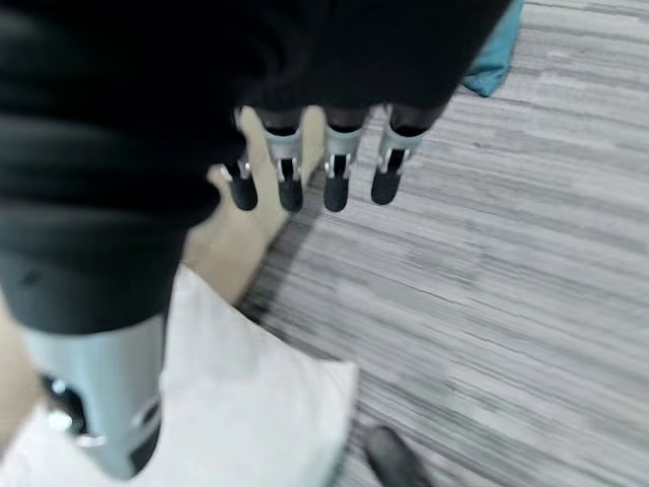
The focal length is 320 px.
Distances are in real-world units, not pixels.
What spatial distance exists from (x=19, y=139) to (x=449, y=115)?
86.1cm

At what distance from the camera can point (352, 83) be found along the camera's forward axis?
0.247 ft

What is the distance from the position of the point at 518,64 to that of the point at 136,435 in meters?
1.01

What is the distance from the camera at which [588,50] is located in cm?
72.7

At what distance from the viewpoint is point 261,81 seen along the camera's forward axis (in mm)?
60

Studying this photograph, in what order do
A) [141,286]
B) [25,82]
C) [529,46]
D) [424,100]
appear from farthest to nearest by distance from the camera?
[529,46]
[424,100]
[141,286]
[25,82]

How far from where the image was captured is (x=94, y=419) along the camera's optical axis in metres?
0.07

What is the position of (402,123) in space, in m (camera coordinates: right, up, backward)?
(0.033, 0.048, -0.114)

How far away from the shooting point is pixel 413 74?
73mm

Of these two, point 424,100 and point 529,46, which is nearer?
point 424,100

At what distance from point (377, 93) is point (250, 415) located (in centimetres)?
41.0

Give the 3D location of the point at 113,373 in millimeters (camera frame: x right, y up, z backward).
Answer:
(-39, -23, -64)

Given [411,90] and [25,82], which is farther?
[411,90]

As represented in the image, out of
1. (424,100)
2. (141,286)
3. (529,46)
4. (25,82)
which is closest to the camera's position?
(25,82)

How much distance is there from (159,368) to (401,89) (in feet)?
0.29

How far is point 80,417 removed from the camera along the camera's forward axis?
0.214 ft

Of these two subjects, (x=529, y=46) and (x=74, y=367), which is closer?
(x=74, y=367)

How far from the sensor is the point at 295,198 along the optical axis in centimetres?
18.9

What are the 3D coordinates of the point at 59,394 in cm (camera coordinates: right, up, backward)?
(-4.9, -2.7, -6.3)

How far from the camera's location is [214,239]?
1.743 ft

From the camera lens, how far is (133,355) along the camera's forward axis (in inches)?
2.57

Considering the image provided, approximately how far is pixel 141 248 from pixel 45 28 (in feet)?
0.10

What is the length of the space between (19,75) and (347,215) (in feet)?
2.27
